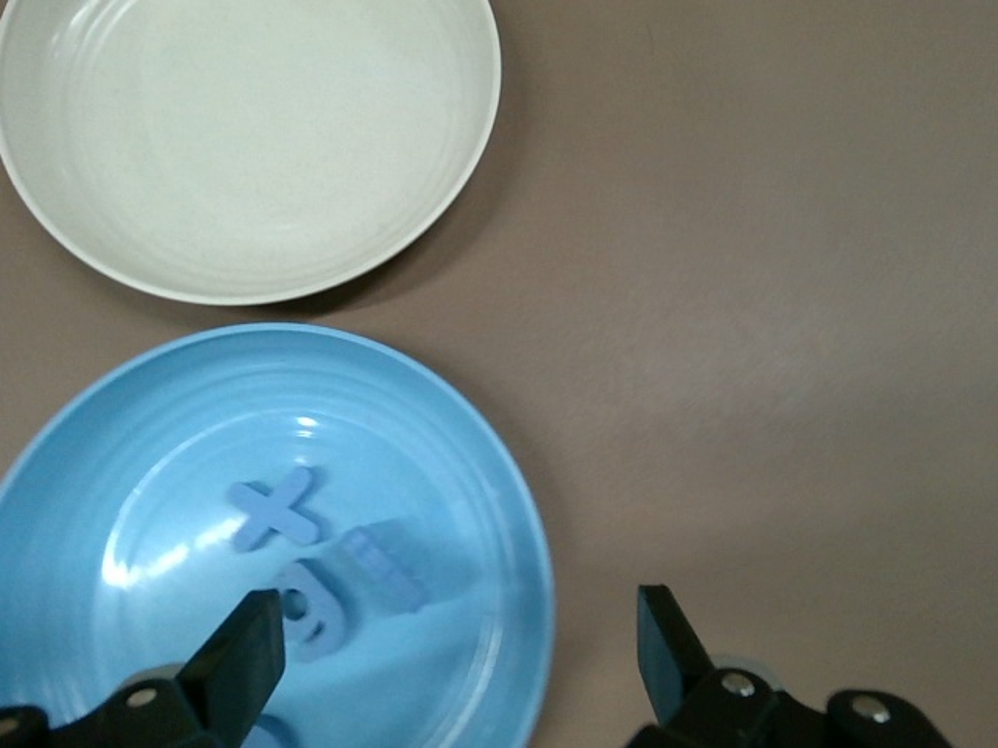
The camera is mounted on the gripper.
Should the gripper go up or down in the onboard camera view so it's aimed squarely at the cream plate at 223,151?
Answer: up
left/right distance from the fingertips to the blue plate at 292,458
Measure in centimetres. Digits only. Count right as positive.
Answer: -7.0
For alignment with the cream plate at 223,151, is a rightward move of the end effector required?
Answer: No.
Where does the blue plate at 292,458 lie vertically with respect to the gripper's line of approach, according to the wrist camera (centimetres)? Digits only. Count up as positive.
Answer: +1.9
